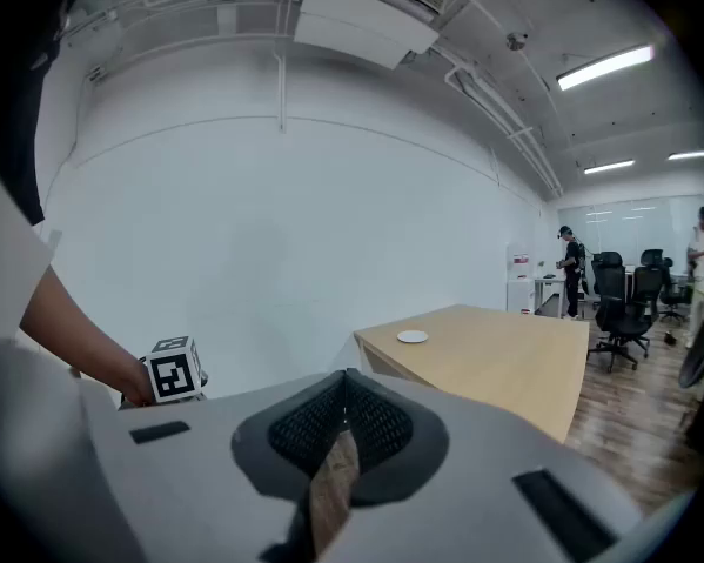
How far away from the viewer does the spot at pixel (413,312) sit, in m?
Around 1.191 m.
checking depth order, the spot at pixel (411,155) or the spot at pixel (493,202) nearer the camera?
The closer one is the spot at pixel (411,155).
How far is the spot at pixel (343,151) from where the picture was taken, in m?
Roughly 0.968 m.
